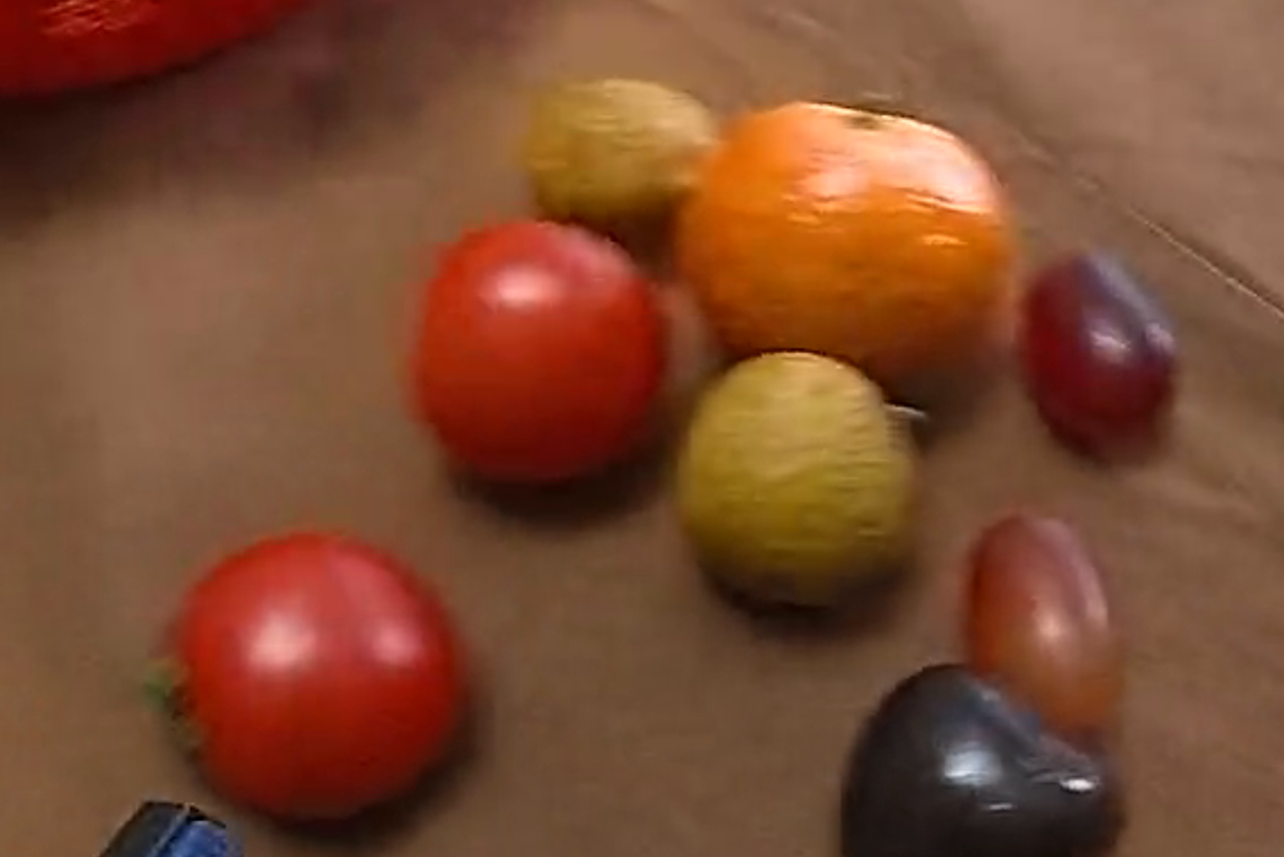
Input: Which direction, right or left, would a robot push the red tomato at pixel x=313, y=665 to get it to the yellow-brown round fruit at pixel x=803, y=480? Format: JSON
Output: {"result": "right"}
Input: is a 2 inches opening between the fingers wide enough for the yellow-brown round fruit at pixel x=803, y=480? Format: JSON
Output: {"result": true}
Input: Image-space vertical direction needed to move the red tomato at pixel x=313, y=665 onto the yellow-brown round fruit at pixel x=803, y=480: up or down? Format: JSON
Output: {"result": "up"}
